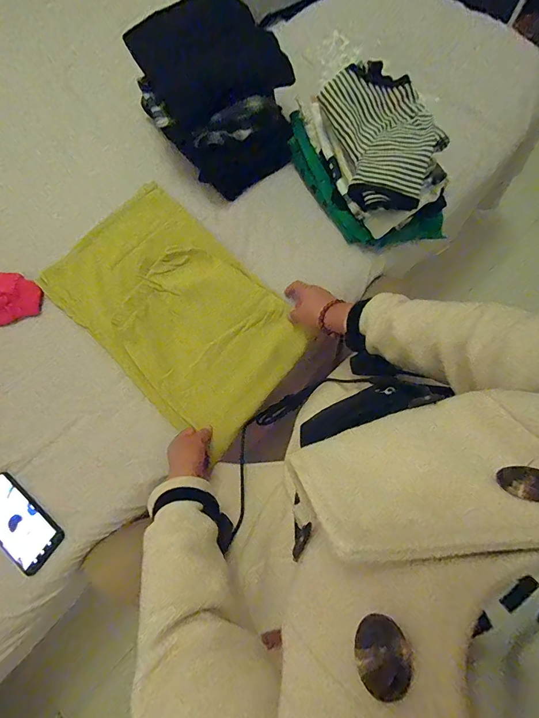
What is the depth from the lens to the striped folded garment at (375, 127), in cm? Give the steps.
Edges: (367, 61), (415, 211)
Actual span across the view: about 25.9 cm
Span in the image = sqrt((415 - 367)^2 + (211 - 61)^2) = 157 px
Focal length: about 370 px
Depth = focal length * actual span / span in the image = 370 * 25.9 / 157 = 61.0 cm
